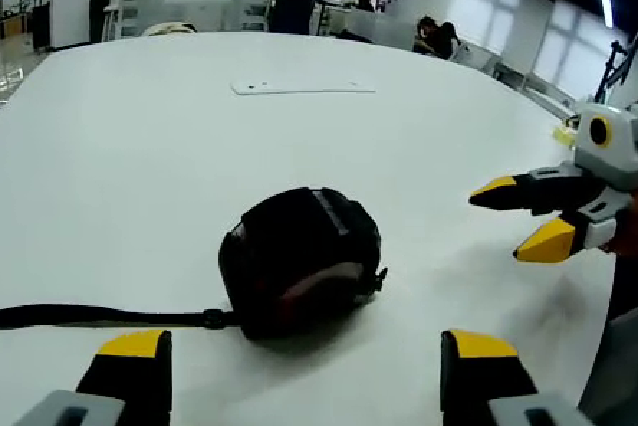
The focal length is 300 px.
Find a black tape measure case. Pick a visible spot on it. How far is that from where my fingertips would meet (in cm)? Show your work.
Where the fingertips would meet: at (330, 339), depth: about 11.6 cm
Black tape measure case: at (299, 259), depth: about 13.0 cm
Ahead = object depth - fingertip depth = 13.0 - 11.6 = 1.4 cm
Right of the fingertips: about -1.3 cm
Down from the fingertips: about -3.1 cm
Distance = sqrt(ahead^2 + right^2 + down^2) = sqrt(1.4^2 + (-1.3)^2 + (-3.1)^2) = 3.6 cm
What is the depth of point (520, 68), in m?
4.326
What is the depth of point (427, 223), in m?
0.291
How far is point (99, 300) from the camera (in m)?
0.153
